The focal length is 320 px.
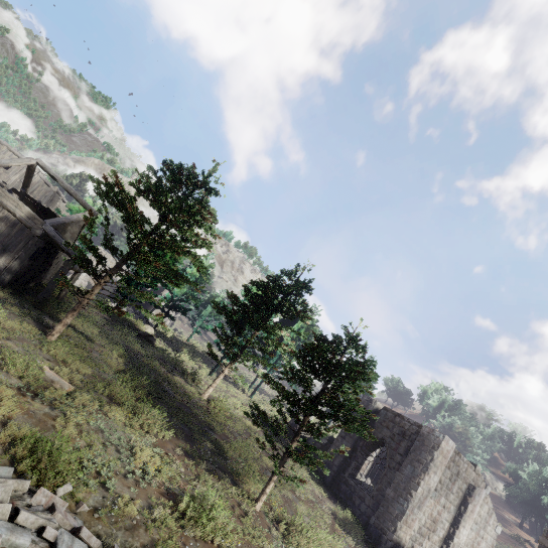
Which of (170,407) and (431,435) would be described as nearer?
(170,407)

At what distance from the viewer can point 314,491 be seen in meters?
17.0

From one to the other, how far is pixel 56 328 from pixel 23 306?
332cm

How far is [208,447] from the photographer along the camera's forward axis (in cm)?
1335

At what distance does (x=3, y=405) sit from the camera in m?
7.52

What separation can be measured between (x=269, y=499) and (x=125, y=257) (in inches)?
469

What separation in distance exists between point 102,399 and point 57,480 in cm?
458

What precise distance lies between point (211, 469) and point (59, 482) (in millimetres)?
6309

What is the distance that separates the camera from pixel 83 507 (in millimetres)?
6479

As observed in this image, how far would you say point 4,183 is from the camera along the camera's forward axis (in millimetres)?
28764

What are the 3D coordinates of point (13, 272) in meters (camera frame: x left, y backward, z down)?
(13.75, -16.35, -0.03)

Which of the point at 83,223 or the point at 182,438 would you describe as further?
the point at 83,223

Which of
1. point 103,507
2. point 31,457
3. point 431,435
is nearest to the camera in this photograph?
point 31,457

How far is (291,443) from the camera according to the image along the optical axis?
11845 mm

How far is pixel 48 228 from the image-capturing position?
17.2 m

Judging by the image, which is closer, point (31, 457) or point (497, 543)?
point (31, 457)

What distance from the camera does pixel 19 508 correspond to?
202 inches

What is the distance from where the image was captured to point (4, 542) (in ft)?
14.8

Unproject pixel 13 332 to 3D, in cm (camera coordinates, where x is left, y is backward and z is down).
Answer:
(992, -1167, 228)

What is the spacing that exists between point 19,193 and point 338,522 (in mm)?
29293

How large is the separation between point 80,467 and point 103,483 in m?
0.88

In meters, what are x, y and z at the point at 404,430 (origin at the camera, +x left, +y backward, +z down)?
(-7.78, -19.24, 9.48)

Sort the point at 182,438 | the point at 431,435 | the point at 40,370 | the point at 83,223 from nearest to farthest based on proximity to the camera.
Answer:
the point at 40,370 < the point at 182,438 < the point at 431,435 < the point at 83,223
